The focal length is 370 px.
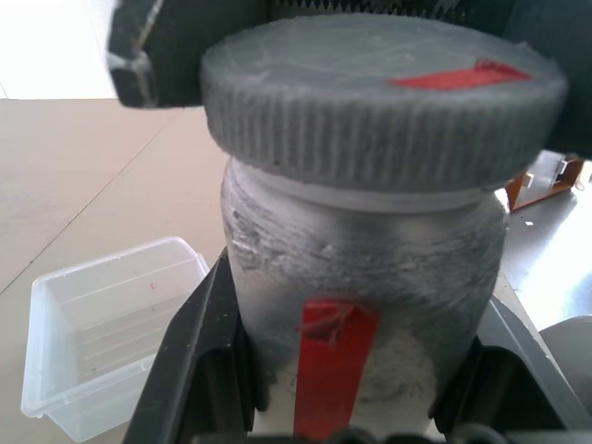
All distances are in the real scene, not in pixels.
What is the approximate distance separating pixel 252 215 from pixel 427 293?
30mm

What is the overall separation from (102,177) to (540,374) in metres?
0.48

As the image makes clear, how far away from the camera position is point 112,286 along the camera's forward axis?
25.1cm

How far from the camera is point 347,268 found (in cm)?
5.6

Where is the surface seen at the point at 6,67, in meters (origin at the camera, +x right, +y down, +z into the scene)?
(-0.619, -0.331, 0.767)

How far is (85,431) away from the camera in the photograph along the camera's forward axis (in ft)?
0.60

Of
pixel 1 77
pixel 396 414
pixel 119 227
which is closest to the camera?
pixel 396 414

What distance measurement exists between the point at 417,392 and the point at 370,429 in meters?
0.01

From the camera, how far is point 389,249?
5.5 cm

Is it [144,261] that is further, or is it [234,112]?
[144,261]

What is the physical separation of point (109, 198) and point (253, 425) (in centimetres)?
38.8

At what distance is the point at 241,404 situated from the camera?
6.5 cm

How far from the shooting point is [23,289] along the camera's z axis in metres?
0.28

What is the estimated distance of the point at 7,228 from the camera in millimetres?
356

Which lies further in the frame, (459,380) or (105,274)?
(105,274)

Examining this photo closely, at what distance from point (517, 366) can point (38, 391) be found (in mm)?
199

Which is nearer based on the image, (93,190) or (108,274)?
(108,274)

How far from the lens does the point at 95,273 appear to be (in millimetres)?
242

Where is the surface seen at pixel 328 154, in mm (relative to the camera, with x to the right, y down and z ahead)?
(4, -9, 48)

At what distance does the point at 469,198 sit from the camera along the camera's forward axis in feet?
0.17

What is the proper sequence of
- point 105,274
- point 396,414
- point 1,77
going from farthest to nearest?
1. point 1,77
2. point 105,274
3. point 396,414

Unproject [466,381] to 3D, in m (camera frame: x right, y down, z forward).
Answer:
(0.030, 0.028, 0.064)
